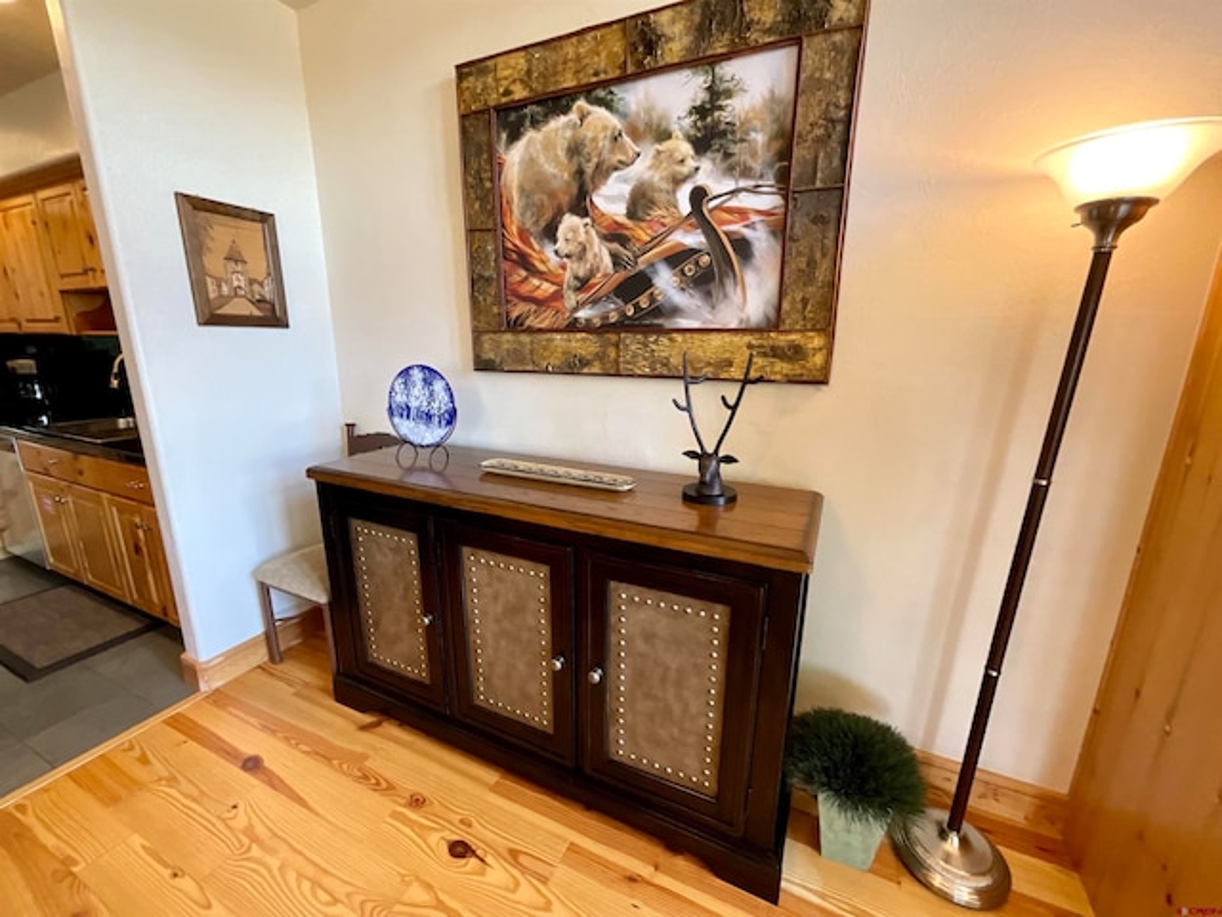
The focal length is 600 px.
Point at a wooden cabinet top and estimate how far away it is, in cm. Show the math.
Location: (598, 512)
Edges: (312, 467), (816, 535)
Span in pixels = √((816 − 312)² + (535 − 467)²) = 509 px
Real span ≈ 123.3 cm
Depth = focal length × real span / span in pixels = 600 × 123.3 / 509 = 145.3 cm
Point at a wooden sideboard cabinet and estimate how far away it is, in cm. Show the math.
Location: (583, 639)
Edges: (323, 520), (785, 730)
Span in pixels = √((785 − 323)² + (730 − 520)²) = 507 px
Real span ≈ 127.4 cm
Depth = focal length × real span / span in pixels = 600 × 127.4 / 507 = 150.8 cm
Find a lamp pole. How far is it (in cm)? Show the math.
Location: (938, 828)
Edges: (944, 896), (1121, 197)
Span in pixels = √((1121 − 944)² + (896 − 197)²) = 721 px
Real span ≈ 173.3 cm
Depth = focal length × real span / span in pixels = 600 × 173.3 / 721 = 144.2 cm
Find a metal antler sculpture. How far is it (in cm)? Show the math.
Location: (711, 455)
Edges: (707, 503), (747, 354)
Span in pixels = √((747 − 707)² + (503 − 354)²) = 154 px
Real span ≈ 38.3 cm
Depth = focal length × real span / span in pixels = 600 × 38.3 / 154 = 149.2 cm
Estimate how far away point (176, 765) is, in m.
1.78
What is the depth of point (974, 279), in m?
1.40
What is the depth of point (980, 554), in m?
1.51
